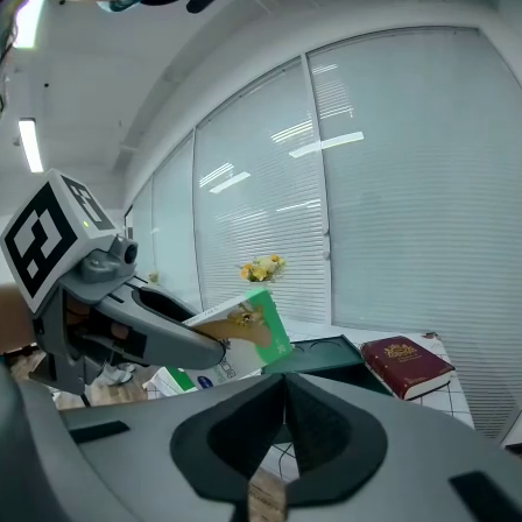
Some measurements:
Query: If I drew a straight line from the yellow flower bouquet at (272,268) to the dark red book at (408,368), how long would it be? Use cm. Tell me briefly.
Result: I get 56.8 cm.
